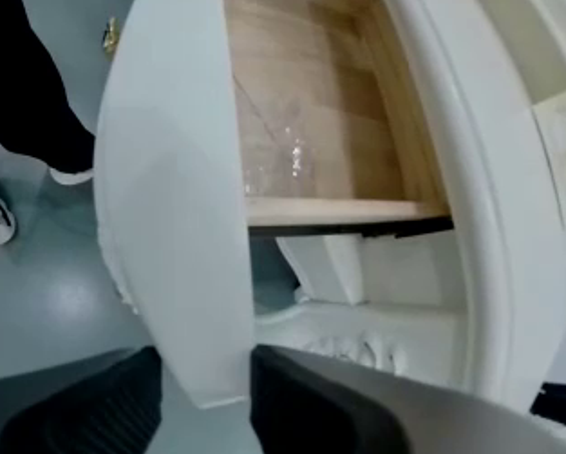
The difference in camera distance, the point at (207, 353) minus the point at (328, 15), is -234 mm.
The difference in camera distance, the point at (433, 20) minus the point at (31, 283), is -376 mm.
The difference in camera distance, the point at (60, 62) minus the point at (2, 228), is 151 mm.
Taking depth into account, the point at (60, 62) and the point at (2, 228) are 613 mm apart.
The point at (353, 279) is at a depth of 293 mm.
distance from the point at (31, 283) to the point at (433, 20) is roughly 932 mm
